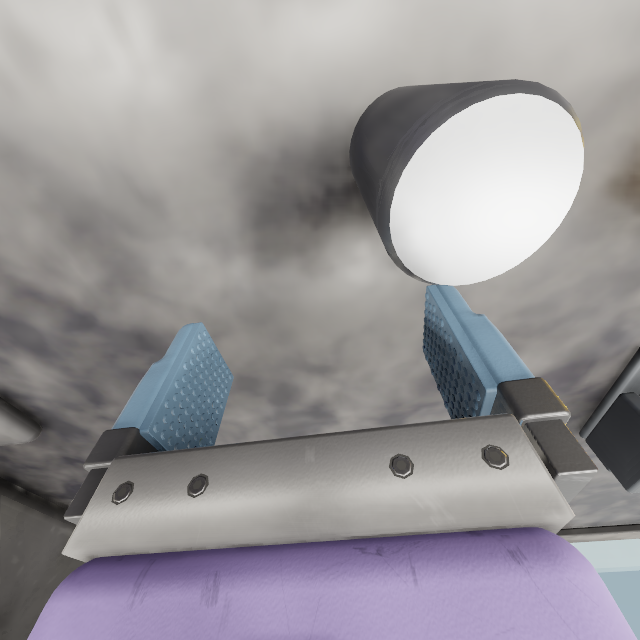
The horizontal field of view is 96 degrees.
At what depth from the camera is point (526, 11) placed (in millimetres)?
99

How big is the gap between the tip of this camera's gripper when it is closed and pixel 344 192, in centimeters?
6.9

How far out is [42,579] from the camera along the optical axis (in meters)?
0.322

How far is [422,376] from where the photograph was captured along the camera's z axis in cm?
21.8

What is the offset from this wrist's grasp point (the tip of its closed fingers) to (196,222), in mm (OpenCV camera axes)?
(-61, -56, 12)

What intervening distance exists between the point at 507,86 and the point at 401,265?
0.124ft

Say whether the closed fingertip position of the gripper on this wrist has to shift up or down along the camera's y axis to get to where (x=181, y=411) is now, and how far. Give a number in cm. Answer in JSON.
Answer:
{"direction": "down", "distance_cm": 2.5}

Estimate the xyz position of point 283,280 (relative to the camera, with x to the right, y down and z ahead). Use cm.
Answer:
(-2.1, -2.3, 16.4)

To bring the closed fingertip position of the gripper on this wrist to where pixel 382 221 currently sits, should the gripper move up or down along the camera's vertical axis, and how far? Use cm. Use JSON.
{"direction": "up", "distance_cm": 3.1}

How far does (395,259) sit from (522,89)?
0.038 metres

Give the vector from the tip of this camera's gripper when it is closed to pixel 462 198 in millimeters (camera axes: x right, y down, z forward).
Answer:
(32, -34, -69)

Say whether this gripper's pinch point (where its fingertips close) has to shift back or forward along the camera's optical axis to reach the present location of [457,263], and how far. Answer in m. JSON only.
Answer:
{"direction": "back", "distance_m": 0.059}

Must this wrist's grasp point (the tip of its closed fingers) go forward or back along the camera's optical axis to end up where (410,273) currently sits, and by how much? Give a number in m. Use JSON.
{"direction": "back", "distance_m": 0.056}

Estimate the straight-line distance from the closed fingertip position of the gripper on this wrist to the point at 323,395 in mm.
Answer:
114

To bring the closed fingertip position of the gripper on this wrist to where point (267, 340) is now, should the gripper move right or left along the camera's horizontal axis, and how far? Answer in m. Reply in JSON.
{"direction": "left", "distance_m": 0.035}

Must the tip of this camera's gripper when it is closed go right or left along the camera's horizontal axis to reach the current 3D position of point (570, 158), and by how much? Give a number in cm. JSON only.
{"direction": "right", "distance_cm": 5.1}

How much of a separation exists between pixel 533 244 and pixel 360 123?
8.0 cm

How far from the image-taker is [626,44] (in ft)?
0.341

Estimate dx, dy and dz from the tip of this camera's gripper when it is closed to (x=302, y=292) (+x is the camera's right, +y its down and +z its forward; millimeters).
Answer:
(-9, -24, 38)

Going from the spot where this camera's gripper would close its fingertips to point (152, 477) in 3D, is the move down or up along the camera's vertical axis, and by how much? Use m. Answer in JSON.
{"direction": "down", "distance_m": 0.028}
